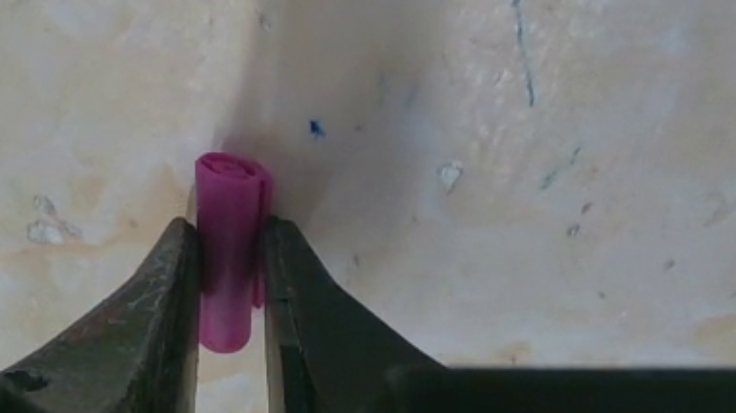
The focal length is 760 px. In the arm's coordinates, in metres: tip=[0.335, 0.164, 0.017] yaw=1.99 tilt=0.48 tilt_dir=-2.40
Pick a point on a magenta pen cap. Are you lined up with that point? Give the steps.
Magenta pen cap: at (232, 211)
Spot straight below the gripper: (237, 222)
Error right in the image ~ 0.001 m
Error up in the image ~ 0.009 m
Image right, in the arm's axes = (cos(yaw), sin(yaw)) = (cos(1.99), sin(1.99)) = (-0.407, 0.913)
Image up, in the arm's axes = (-sin(yaw), cos(yaw)) = (-0.913, -0.407)
Move = error right * image right + error up * image up = 0.001 * (-0.407, 0.913) + 0.009 * (-0.913, -0.407) = (-0.009, -0.003) m
Target = tip + move = (0.335, 0.164) + (-0.009, -0.003) = (0.326, 0.161) m
Distance to move = sqrt((-0.009)**2 + (-0.003)**2) = 0.009 m
Lined up (within 0.02 m)? 0.009 < 0.02, so yes
